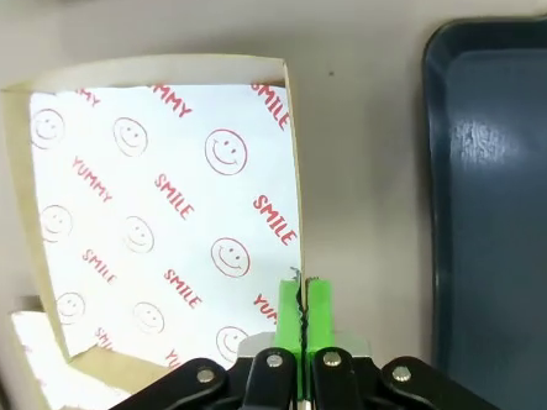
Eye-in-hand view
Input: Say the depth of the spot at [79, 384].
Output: 40.2 cm
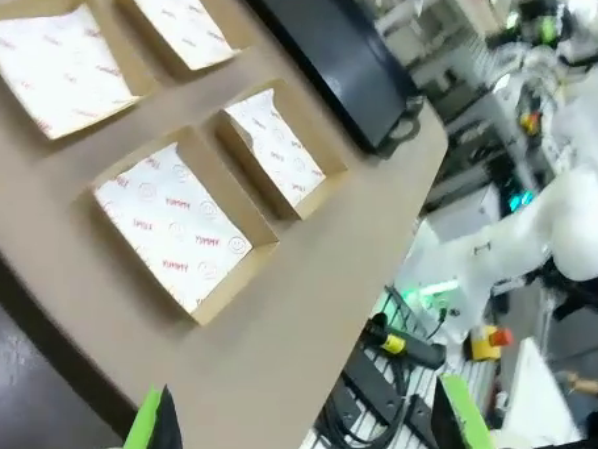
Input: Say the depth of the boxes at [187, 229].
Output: 42.2 cm
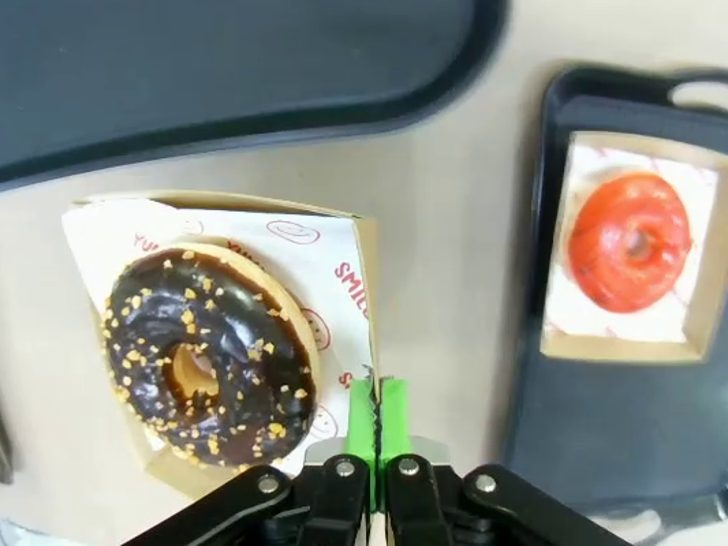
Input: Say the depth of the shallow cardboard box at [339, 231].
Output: 14.2 cm
